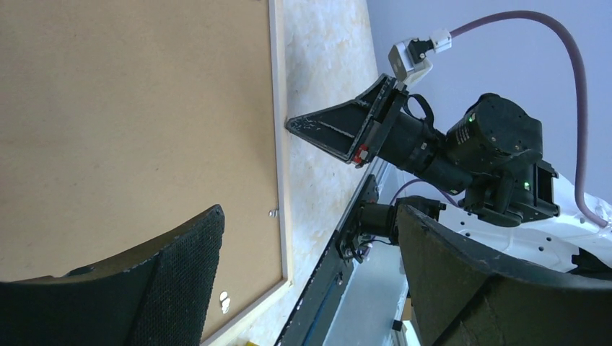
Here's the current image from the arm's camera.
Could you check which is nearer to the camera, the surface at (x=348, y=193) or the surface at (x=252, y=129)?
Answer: The surface at (x=252, y=129).
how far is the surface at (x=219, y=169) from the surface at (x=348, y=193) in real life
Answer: About 0.325 m.
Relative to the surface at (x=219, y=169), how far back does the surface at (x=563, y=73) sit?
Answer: About 0.287 m.
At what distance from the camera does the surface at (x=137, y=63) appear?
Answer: About 0.222 m.
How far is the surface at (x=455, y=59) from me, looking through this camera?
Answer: About 0.652 m.
